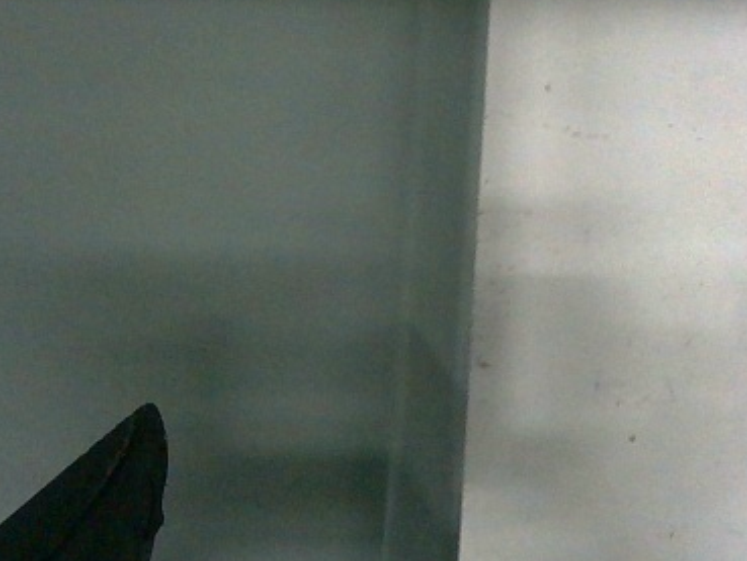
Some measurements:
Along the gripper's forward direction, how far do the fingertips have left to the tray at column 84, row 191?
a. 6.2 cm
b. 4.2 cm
b
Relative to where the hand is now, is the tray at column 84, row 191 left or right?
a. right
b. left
b
